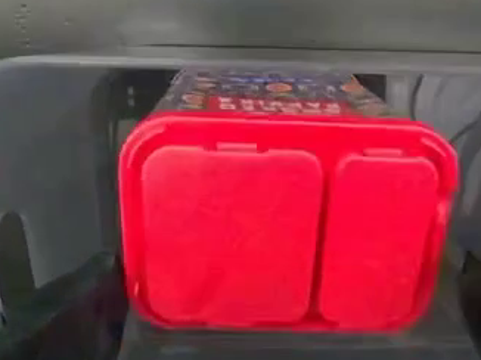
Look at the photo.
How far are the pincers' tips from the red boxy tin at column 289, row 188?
3.5 cm.
